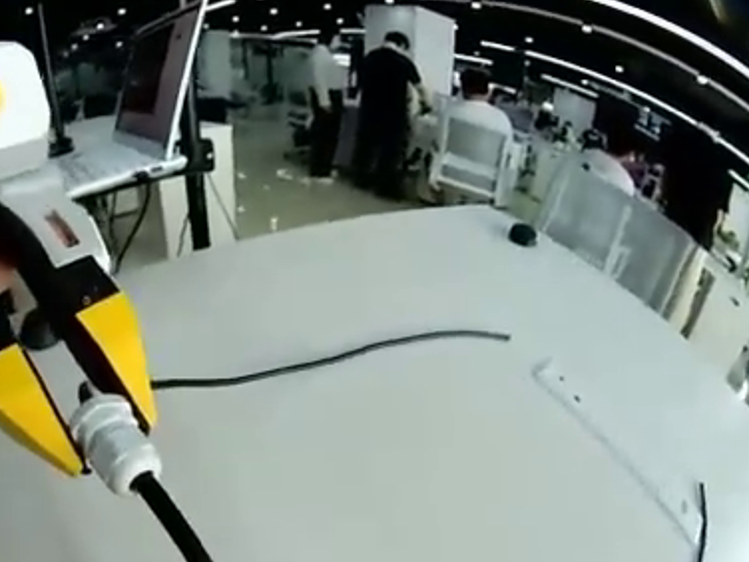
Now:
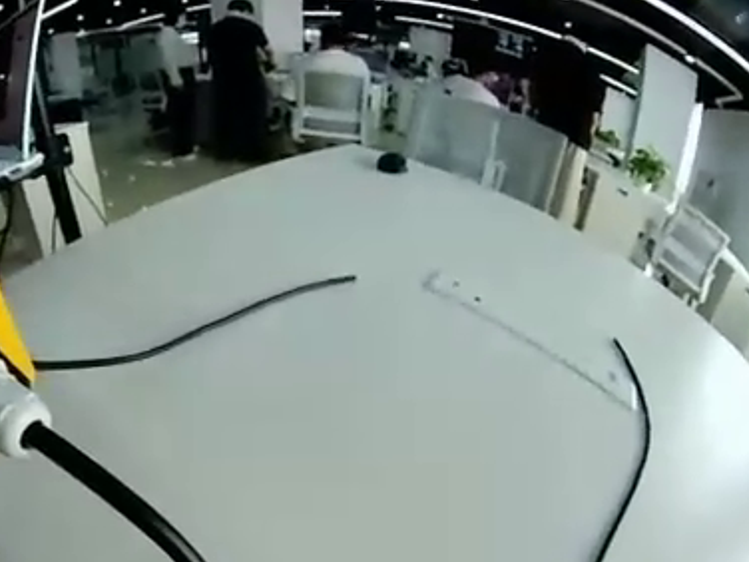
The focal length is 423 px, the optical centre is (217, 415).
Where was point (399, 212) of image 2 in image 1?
[523, 286]
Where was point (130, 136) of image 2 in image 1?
[271, 146]
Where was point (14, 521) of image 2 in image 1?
[90, 510]
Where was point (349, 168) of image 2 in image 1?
[481, 232]
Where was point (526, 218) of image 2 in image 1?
[640, 317]
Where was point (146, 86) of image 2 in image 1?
[294, 100]
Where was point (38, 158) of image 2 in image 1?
[181, 160]
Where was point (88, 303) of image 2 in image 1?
[206, 316]
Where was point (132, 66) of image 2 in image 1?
[282, 77]
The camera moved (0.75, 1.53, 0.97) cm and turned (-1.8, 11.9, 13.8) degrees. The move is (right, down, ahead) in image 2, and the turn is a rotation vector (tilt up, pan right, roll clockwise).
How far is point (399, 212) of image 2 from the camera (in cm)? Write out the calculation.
Same point in image 1: (523, 286)
Lens distortion: too large to triangulate
Depth ≈ 58.1 cm
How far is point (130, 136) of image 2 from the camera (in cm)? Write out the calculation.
Same point in image 1: (271, 146)
Lens distortion: too large to triangulate
Depth ≈ 376.5 cm
